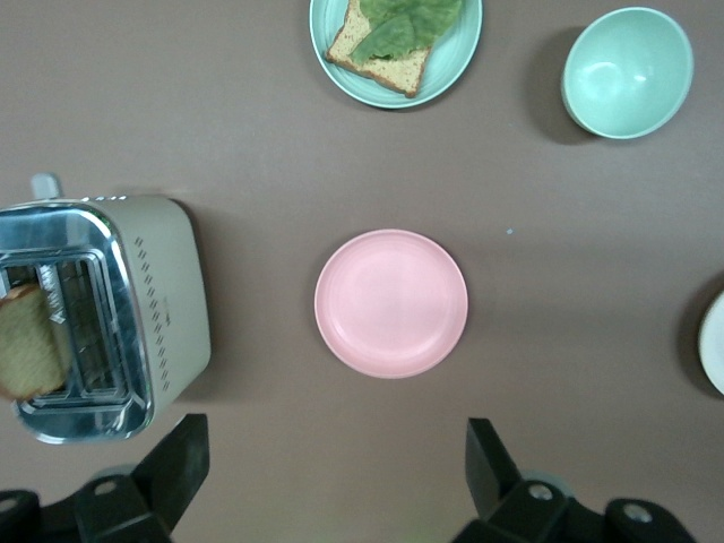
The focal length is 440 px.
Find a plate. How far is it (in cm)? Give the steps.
Position in the image: (390, 296)
Endpoints: (315, 303), (467, 303)
Apparent span = 467 − 315 = 152 px
Physical span ≈ 20.1 cm
Depth = focal length × physical span ÷ apparent span = 440 × 20.1 ÷ 152 = 58.2 cm
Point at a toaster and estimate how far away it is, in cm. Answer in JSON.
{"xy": [114, 265], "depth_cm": 42.0}
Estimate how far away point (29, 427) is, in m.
0.464
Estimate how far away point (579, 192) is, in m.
0.552
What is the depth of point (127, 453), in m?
0.657
